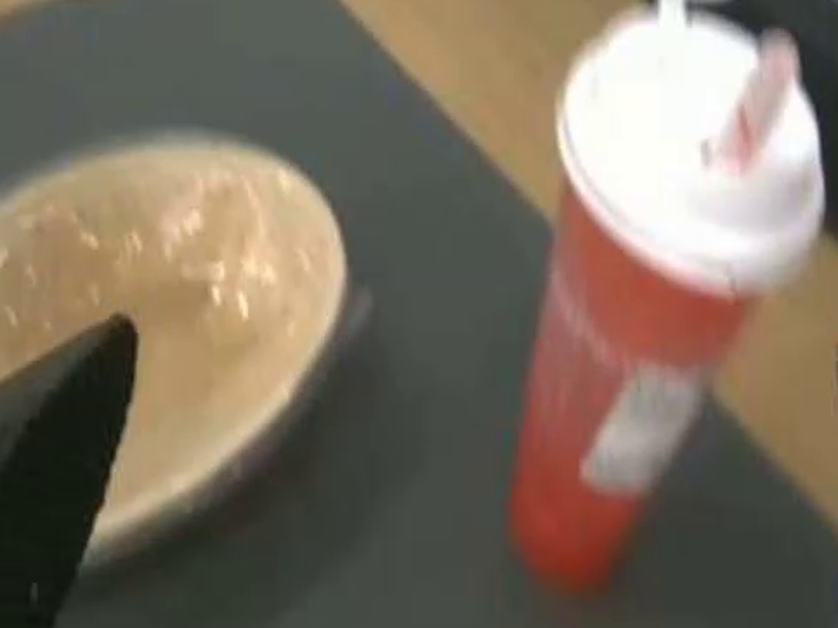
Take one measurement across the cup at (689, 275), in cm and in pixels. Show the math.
Actual span ≈ 7.7 cm
Edges: (551, 259), (782, 286)
Apparent span = √((782 - 551)² + (286 - 259)²) = 233 px
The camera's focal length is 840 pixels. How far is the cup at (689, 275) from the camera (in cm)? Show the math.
Distance = focal length · actual span / apparent span = 840 · 7.7 / 233 = 27.8 cm
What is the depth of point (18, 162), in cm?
48.5
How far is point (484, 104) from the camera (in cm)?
57.8
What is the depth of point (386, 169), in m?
0.53
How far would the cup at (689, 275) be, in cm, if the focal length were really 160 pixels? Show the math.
Distance = focal length · actual span / apparent span = 160 · 7.7 / 233 = 5.3 cm
